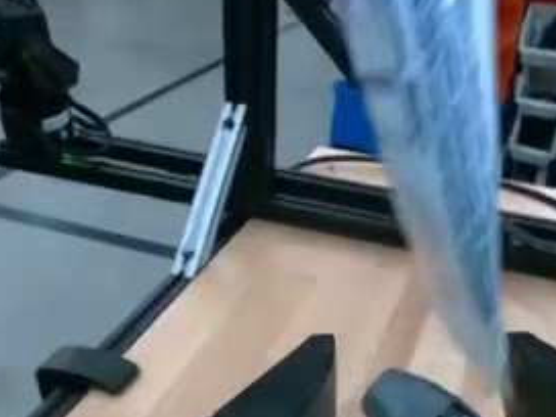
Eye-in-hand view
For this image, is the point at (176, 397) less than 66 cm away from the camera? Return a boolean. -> true
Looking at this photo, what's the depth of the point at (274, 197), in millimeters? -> The estimated depth of the point at (274, 197) from the camera is 623 mm.
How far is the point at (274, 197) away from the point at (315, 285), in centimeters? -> The segment joining the point at (274, 197) and the point at (315, 285) has a length of 12.4 cm.
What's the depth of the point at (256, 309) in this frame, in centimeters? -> The range from the camera to the point at (256, 309) is 49.8 cm.
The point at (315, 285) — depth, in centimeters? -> The point at (315, 285) has a depth from the camera of 52.6 cm.
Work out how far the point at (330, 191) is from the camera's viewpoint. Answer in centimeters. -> The point at (330, 191) appears at a camera distance of 63.3 cm.
